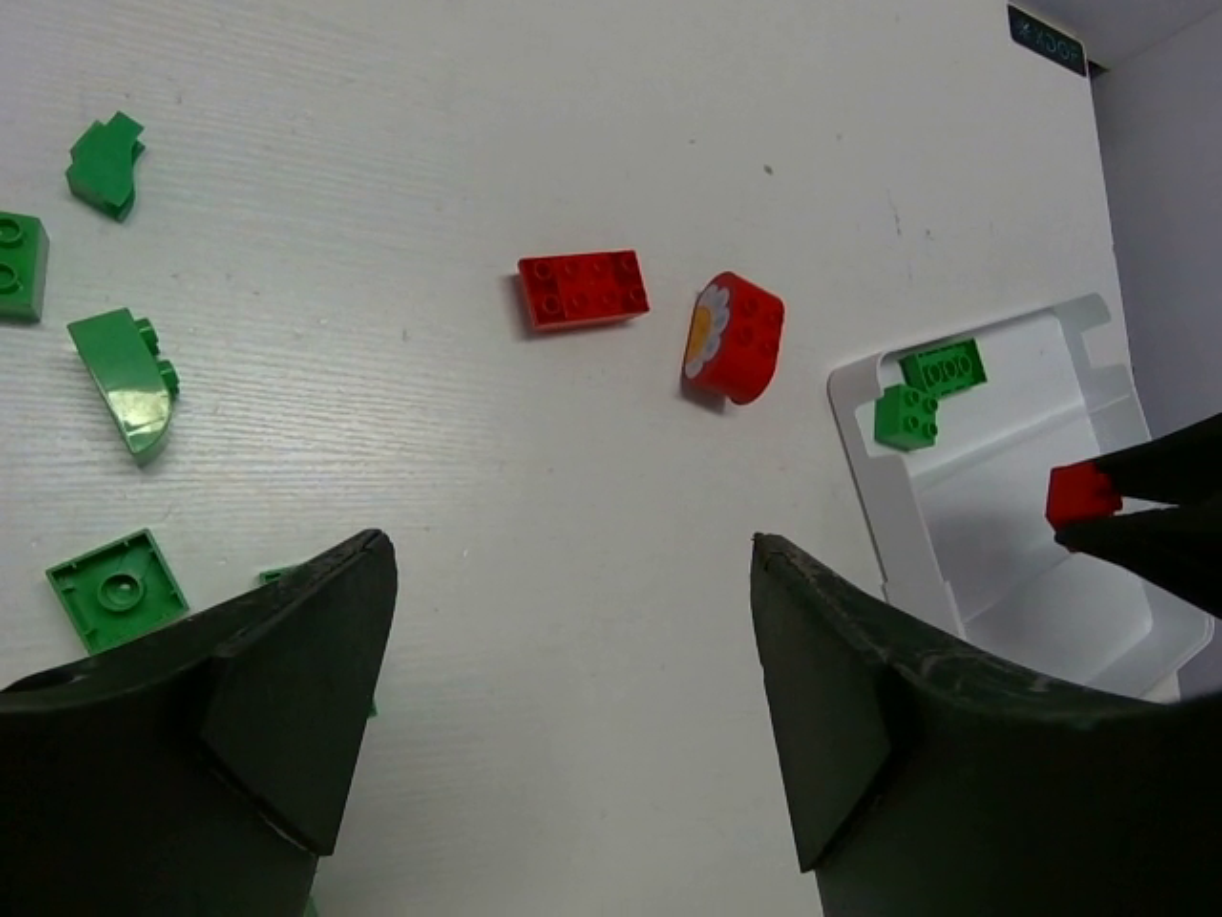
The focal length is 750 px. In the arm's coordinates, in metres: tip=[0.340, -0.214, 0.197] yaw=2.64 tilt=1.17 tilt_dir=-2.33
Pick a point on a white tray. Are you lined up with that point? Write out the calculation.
White tray: pixel (974, 562)
Spot straight below the gripper: (358, 588)
Error right in the image ≈ 0.383 m
Error up in the image ≈ 0.026 m
Image right, in the arm's axes = (cos(yaw), sin(yaw)) = (cos(2.64), sin(2.64)) = (-0.877, 0.481)
Image up, in the arm's axes = (-sin(yaw), cos(yaw)) = (-0.481, -0.877)
Move = error right × image right + error up × image up = 0.383 × (-0.877, 0.481) + 0.026 × (-0.481, -0.877) = (-0.348, 0.161) m
Goal = tip + move = (0.340, -0.214) + (-0.348, 0.161) = (-0.008, -0.053) m
Length of the move = √((-0.348)² + 0.161²) = 0.383 m
Lined up (within 0.02 m)? 0.383 ≥ 0.02, so no
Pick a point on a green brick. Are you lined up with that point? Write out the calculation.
Green brick: pixel (31, 256)
Spot straight below the gripper: (358, 588)
Error right in the image ≈ -0.121 m
Error up in the image ≈ 0.107 m
Image right, in the arm's axes = (cos(yaw), sin(yaw)) = (cos(2.64), sin(2.64)) = (-0.877, 0.481)
Image up, in the arm's axes = (-sin(yaw), cos(yaw)) = (-0.481, -0.877)
Move = error right × image right + error up × image up = -0.121 × (-0.877, 0.481) + 0.107 × (-0.481, -0.877) = (0.055, -0.152) m
Goal = tip + move = (0.340, -0.214) + (0.055, -0.152) = (0.395, -0.366) m
Length of the move = √(0.055² + (-0.152)²) = 0.162 m
Lined up (within 0.02 m)? 0.162 ≥ 0.02, so no
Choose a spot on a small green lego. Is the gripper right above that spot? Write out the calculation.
Small green lego: pixel (905, 411)
Spot straight below the gripper: (358, 588)
Error right in the image ≈ 0.301 m
Error up in the image ≈ 0.110 m
Image right, in the arm's axes = (cos(yaw), sin(yaw)) = (cos(2.64), sin(2.64)) = (-0.877, 0.481)
Image up, in the arm's axes = (-sin(yaw), cos(yaw)) = (-0.481, -0.877)
Move = error right × image right + error up × image up = 0.301 × (-0.877, 0.481) + 0.110 × (-0.481, -0.877) = (-0.317, 0.048) m
Goal = tip + move = (0.340, -0.214) + (-0.317, 0.048) = (0.023, -0.166) m
Length of the move = √((-0.317)² + 0.048²) = 0.321 m
Lined up (within 0.02 m)? 0.321 ≥ 0.02, so no
